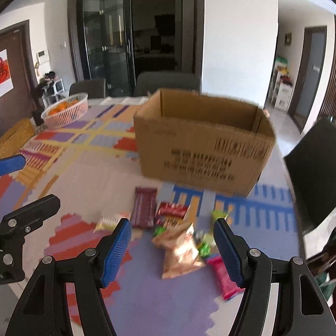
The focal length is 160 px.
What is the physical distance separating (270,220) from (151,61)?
144.86 inches

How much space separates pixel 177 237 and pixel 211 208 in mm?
108

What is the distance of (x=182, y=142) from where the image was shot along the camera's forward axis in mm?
253

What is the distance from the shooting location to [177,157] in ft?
0.914

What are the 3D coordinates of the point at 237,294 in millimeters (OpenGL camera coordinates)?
(108, -195, -170)

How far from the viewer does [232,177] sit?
0.271 m

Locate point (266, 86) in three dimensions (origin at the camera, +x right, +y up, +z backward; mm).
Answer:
(851, 737, -1065)

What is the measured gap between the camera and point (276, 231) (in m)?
0.241

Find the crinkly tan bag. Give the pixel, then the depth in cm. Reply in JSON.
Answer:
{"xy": [179, 248], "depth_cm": 20.1}

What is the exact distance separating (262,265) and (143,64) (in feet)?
12.639

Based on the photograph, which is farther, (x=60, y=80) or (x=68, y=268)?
(x=60, y=80)

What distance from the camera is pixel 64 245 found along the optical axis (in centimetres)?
23.3

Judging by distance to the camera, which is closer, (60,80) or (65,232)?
(65,232)

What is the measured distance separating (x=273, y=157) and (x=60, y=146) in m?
0.701

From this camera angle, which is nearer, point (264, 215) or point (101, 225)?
point (101, 225)

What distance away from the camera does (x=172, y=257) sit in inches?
7.72

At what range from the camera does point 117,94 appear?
177.7 cm

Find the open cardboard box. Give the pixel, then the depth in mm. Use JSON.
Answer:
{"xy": [204, 145], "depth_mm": 243}

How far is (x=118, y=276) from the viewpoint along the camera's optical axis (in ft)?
0.665
